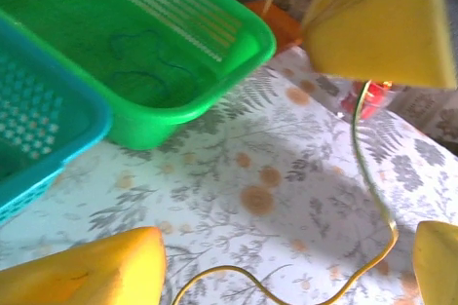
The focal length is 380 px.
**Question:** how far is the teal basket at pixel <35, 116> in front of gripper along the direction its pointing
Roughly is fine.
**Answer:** 22 cm

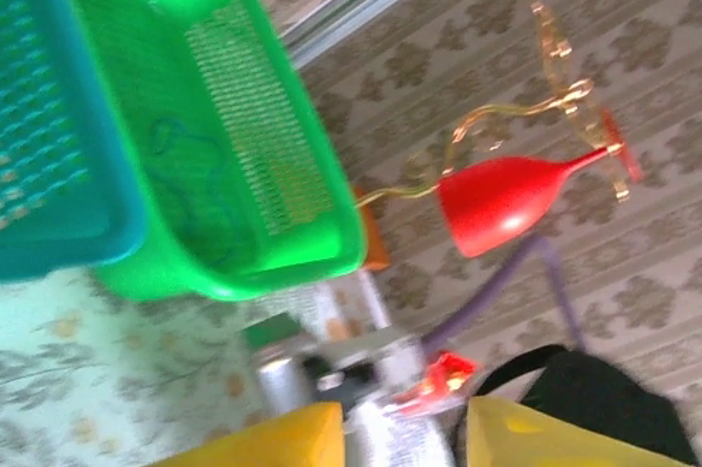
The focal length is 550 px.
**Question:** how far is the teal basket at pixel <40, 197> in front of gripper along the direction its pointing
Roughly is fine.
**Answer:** 20 cm

